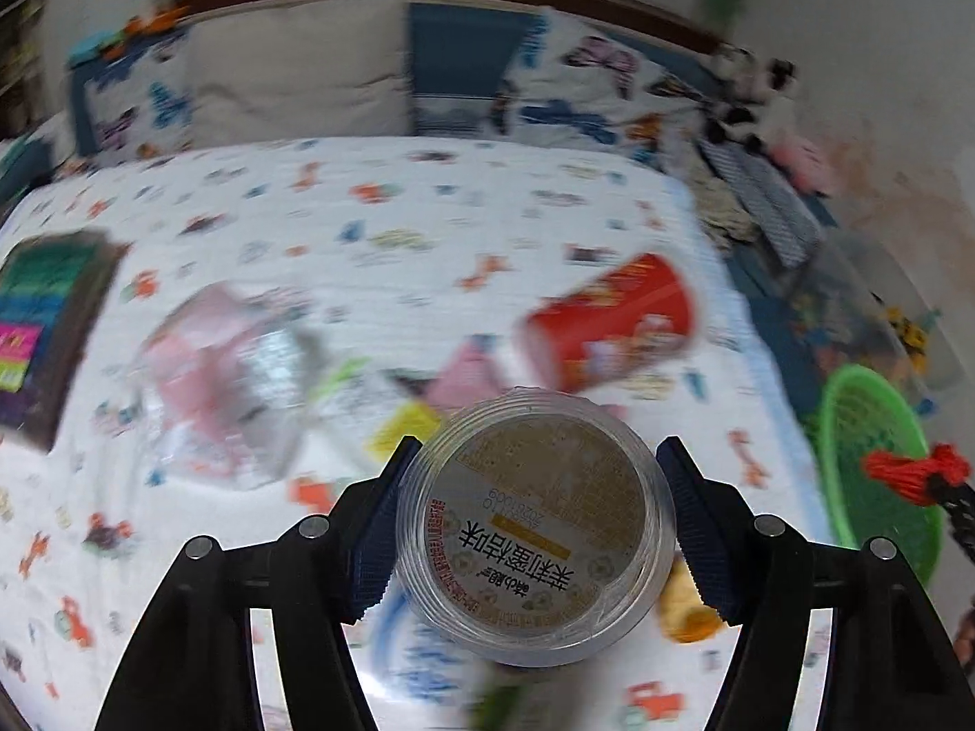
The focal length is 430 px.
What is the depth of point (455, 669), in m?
0.140
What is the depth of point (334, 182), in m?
0.372
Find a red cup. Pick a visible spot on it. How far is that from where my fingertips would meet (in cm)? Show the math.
Where the fingertips would meet: at (537, 446), depth ≈ 13.1 cm
Red cup: at (629, 318), depth ≈ 25.8 cm
Forward = object depth − fingertip depth = 25.8 − 13.1 = 12.7 cm
Right of the fingertips ≈ 5.6 cm
Down from the fingertips ≈ -4.5 cm
Straight-line distance = √(forward² + right² + down²) = √(12.7² + 5.6² + (-4.5)²) = 14.6 cm
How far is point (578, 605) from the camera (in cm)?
8.3
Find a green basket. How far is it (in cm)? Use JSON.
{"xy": [862, 412], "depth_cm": 41.0}
